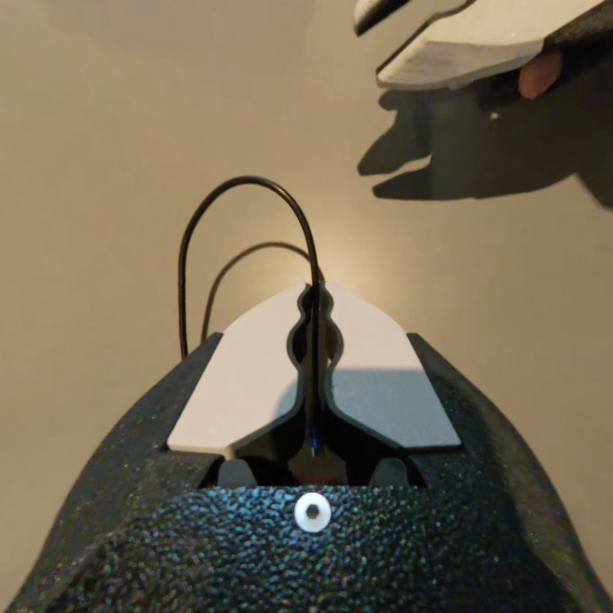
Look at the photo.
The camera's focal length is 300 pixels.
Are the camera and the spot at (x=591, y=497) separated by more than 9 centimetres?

Yep

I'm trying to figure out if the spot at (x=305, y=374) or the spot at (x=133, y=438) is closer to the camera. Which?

The spot at (x=133, y=438)

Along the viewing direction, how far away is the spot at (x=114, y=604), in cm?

Approx. 4.1 centimetres

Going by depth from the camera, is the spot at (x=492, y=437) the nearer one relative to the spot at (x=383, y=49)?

Yep

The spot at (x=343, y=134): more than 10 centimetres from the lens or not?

Yep

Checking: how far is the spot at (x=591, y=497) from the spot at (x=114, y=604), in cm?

Approx. 20.8 centimetres

